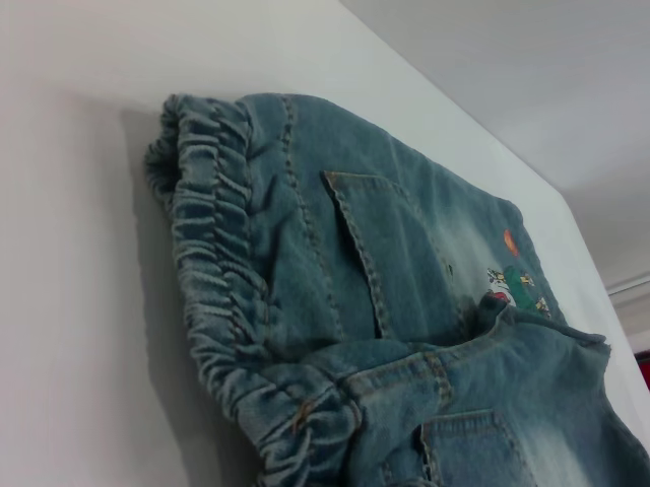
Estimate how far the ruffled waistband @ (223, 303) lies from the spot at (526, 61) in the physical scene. 51.5 centimetres
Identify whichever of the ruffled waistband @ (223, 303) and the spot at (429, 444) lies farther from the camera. The spot at (429, 444)
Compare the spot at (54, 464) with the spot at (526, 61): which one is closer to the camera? The spot at (54, 464)
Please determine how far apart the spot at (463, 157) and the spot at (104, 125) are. 44.4 centimetres
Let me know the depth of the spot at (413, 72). 60.4 centimetres
